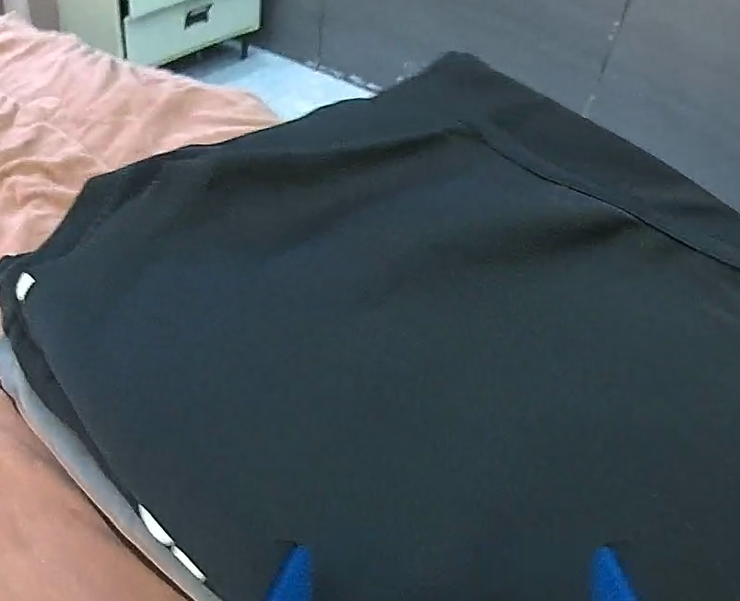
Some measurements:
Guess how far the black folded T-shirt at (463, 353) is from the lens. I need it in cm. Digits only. 15.9
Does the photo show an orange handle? No
